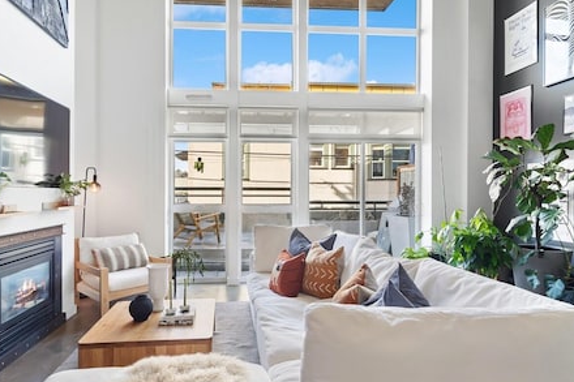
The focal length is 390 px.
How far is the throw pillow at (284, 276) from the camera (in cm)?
300.4
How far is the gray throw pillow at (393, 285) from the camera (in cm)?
173.5
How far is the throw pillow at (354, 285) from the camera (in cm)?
225.4
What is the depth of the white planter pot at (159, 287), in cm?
283.2
